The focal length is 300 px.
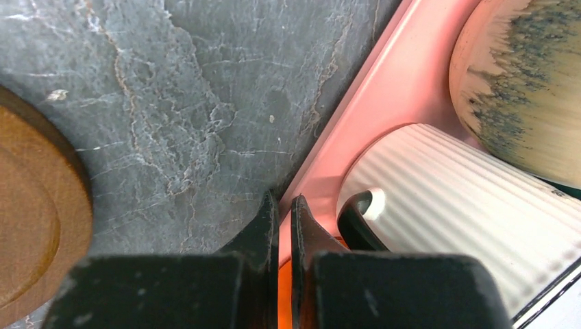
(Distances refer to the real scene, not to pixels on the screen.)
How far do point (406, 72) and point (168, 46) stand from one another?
0.357ft

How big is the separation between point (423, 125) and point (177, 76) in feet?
0.414

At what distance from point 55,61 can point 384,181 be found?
0.433ft

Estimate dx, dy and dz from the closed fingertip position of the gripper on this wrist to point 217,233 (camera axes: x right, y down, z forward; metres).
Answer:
(-0.035, 0.018, 0.002)

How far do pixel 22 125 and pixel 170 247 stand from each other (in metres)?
0.082

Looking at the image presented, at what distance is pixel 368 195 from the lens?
138mm

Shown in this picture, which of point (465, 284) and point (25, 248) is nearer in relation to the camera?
point (465, 284)

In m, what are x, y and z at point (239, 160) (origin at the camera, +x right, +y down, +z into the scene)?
(-0.022, -0.002, 0.134)

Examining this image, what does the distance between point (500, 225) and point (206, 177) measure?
116mm

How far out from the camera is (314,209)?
6.65 inches

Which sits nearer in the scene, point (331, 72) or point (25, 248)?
point (25, 248)

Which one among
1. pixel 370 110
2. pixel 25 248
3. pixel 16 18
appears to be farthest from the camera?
pixel 370 110

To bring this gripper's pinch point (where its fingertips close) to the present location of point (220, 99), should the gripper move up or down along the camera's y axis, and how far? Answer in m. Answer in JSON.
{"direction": "up", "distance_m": 0.042}

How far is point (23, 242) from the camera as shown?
9.9cm

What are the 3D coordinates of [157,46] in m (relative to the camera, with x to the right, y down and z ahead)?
(-0.042, -0.038, 0.094)

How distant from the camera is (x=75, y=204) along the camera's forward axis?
0.322 feet

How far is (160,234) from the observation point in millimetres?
136

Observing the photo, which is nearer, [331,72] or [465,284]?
[465,284]

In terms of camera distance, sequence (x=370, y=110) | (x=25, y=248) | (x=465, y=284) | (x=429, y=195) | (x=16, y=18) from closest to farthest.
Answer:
(x=465, y=284)
(x=16, y=18)
(x=25, y=248)
(x=429, y=195)
(x=370, y=110)

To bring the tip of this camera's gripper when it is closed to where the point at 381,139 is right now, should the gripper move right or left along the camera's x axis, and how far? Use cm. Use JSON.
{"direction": "right", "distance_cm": 5.1}

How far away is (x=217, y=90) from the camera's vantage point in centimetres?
11.1

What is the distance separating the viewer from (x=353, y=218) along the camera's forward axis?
133 mm

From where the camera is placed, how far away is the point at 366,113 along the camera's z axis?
0.486 feet

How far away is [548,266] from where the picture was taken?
9.3 centimetres

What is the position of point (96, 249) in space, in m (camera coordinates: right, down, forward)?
(-0.081, 0.036, 0.124)

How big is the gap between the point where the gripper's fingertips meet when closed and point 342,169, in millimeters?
36

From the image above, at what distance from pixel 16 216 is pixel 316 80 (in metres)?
0.118
